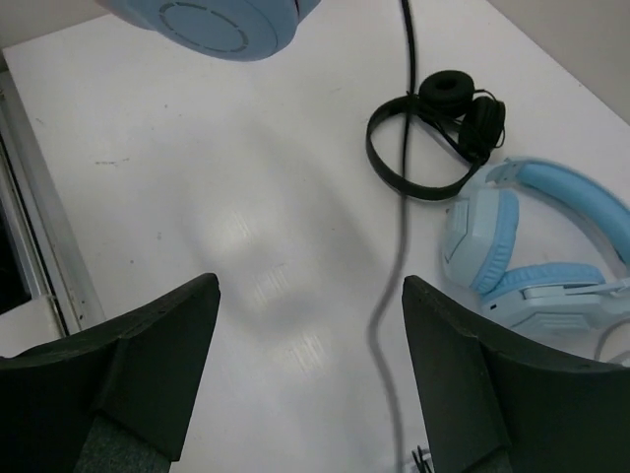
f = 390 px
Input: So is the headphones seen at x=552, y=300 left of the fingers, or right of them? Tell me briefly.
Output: Right, no doubt.
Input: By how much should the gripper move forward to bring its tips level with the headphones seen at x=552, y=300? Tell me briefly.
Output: Still 8.6 cm.
